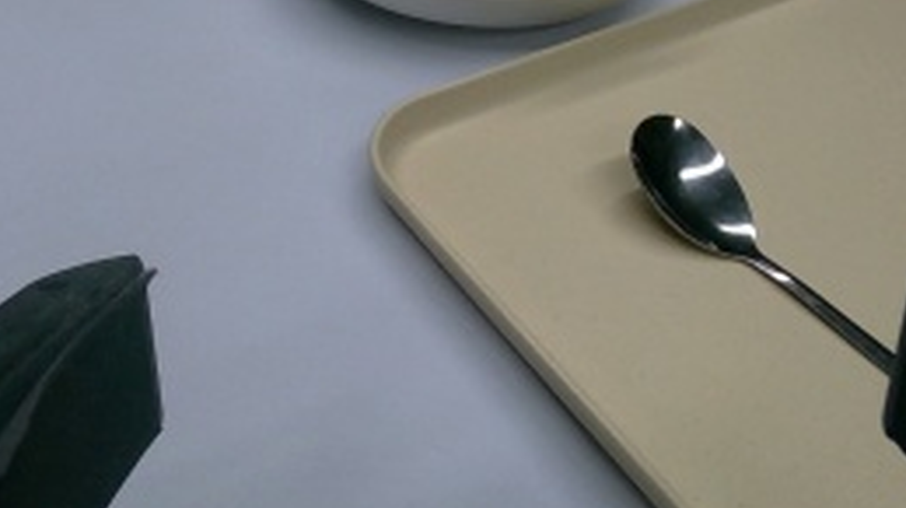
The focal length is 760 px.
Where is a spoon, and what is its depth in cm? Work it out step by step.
Location: (683, 169)
Edges: (636, 129), (859, 352)
Size in the image = sqrt((859 - 636)^2 + (352 - 129)^2) = 315 px
Physical size: about 9.2 cm
Distance from the camera = focal length * physical size / size in the image = 760 * 9.2 / 315 = 22.2 cm
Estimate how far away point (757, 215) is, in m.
0.246
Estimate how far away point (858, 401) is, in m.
0.199
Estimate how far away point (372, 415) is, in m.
0.193
